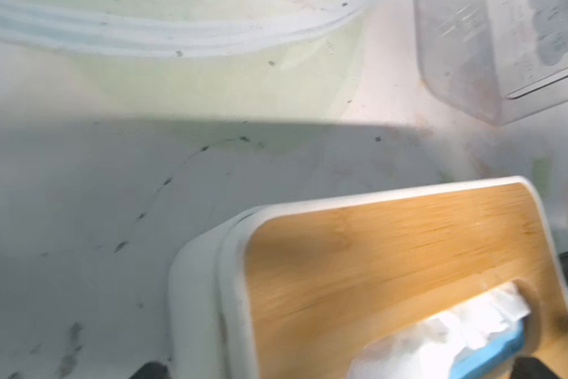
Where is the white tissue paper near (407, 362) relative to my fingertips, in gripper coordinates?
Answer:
Right 0.9 in, down 1.2 in and forward 0.9 in
